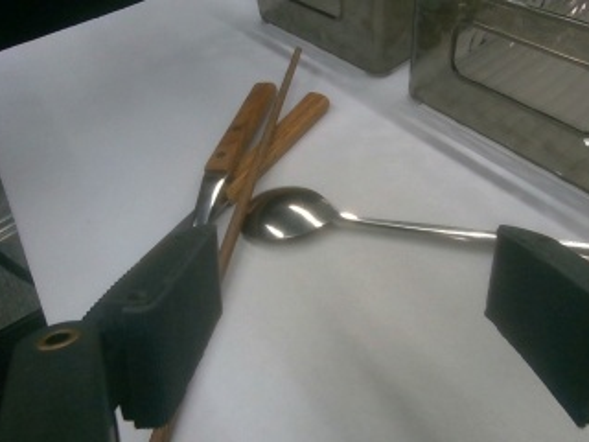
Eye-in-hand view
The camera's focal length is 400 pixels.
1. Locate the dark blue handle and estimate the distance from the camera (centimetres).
Not in view.
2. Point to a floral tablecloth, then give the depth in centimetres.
Floral tablecloth not visible.
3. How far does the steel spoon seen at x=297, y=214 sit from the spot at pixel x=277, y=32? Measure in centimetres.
20.6 centimeters.
